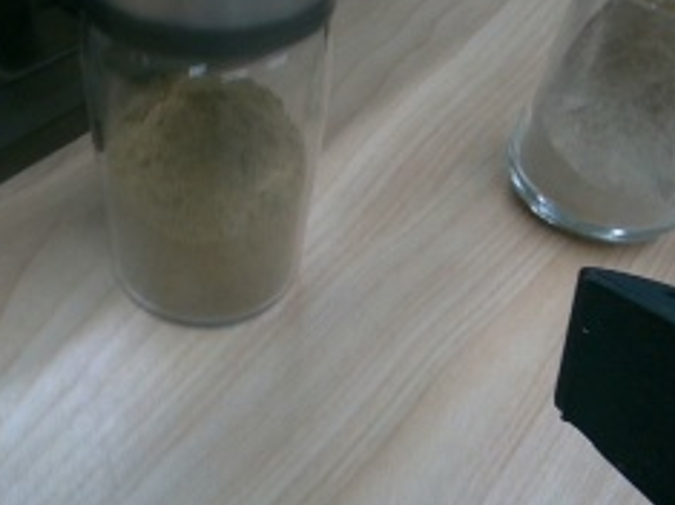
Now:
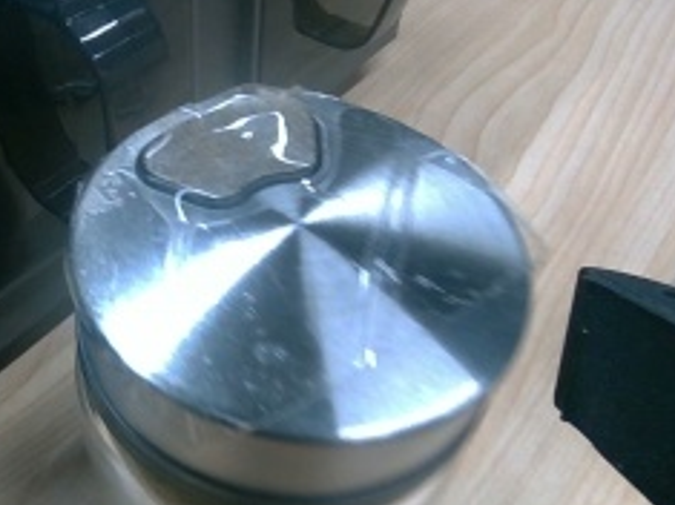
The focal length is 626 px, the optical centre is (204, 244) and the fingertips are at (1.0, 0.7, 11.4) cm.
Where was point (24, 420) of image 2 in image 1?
[46, 194]
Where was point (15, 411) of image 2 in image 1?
[40, 189]
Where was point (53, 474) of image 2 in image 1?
[69, 224]
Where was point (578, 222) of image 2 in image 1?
[511, 81]
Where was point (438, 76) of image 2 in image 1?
out of view
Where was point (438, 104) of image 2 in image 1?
[402, 3]
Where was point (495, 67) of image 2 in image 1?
out of view
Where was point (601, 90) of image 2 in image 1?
out of view
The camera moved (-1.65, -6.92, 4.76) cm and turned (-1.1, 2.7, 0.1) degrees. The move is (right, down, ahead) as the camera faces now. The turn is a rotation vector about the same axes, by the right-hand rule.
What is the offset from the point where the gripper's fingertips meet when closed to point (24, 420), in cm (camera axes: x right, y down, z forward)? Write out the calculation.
Match in image 1: (46, 194)
Lens distortion: small
Corrected for the turn = (46, 194) rotated by (1.1, -2.7, -0.1) degrees = (14, 181)
Parallax in y = 181 − 420 = -239 px
Pixels from centre = 181 − 244 = -63 px
Depth = (focal length × move down − pixels from centre × move ahead) ÷ parallax = (626 × (-6.92) − (-63) × 4.76) ÷ (-239) = (-4331.92 − (-299.88)) ÷ (-239) = -4032.04 ÷ (-239) = 16.9 cm
Right of the camera = (x − centre x) × depth ÷ focal length = (24 − 204) × 16.9 ÷ 626 = -4.9 cm
Down from the camera = (y − centre y) × depth ÷ focal length = (420 − 244) × 16.9 ÷ 626 = 4.8 cm
From the fingertips = (right, down, depth) − fingertips = (-4.9, 4.8, 16.9) − (1.0, 0.7, 11.4) = (-5.9, 4.1, 5.5) cm
Between the fingers? no
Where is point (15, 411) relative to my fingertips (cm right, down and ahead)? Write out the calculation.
Match in image 1: (40, 189)
Lens distortion: small
Corrected for the turn = (40, 189) rotated by (1.1, -2.7, -0.1) degrees = (8, 176)
Parallax in y = 176 − 411 = -235 px
Pixels from centre = 176 − 244 = -68 px
Depth = (focal length × move down − pixels from centre × move ahead) ÷ parallax = (626 × (-6.92) − (-68) × 4.76) ÷ (-235) = (-4331.92 − (-323.68)) ÷ (-235) = -4008.24 ÷ (-235) = 17.1 cm
Right of the camera = (x − centre x) × depth ÷ focal length = (15 − 204) × 17.1 ÷ 626 = -5.2 cm
Down from the camera = (y − centre y) × depth ÷ focal length = (411 − 244) × 17.1 ÷ 626 = 4.6 cm
From the fingertips = (right, down, depth) − fingertips = (-5.2, 4.6, 17.1) − (1.0, 0.7, 11.4) = (-6.2, 3.9, 5.7) cm
Between the fingers? no
